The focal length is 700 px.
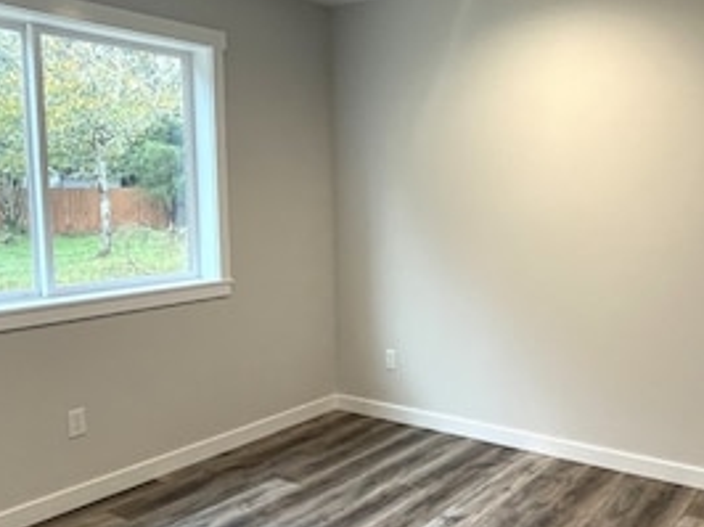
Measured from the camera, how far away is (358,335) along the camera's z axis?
14.5 feet

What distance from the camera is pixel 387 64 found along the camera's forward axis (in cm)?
403

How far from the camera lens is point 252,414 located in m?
4.12

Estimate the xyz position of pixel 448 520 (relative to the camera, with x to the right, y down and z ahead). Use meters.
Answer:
(0.43, 1.09, 2.95)

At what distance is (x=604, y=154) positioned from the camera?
3159mm

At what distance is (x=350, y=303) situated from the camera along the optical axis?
445 cm

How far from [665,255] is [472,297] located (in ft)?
3.71

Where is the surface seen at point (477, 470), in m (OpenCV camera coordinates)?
(0.65, 1.03, 3.44)

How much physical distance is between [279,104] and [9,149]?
135 cm

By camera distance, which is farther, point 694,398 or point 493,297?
point 493,297

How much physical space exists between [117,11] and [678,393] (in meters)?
3.07

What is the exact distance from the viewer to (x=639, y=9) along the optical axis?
2.98 metres

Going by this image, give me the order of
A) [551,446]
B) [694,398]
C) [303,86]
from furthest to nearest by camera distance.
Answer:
[303,86]
[551,446]
[694,398]

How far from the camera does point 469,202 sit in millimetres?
3731

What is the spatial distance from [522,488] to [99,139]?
8.38 ft

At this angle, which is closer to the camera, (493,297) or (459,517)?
(459,517)

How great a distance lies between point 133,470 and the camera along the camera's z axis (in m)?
3.62

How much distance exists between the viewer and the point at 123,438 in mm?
3577

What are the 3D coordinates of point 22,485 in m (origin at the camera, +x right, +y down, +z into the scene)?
(-1.28, 0.91, 3.27)

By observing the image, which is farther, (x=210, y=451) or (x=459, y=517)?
(x=210, y=451)

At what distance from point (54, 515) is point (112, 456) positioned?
31 centimetres

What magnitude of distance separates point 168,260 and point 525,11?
2.24 meters

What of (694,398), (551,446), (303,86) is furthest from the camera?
(303,86)
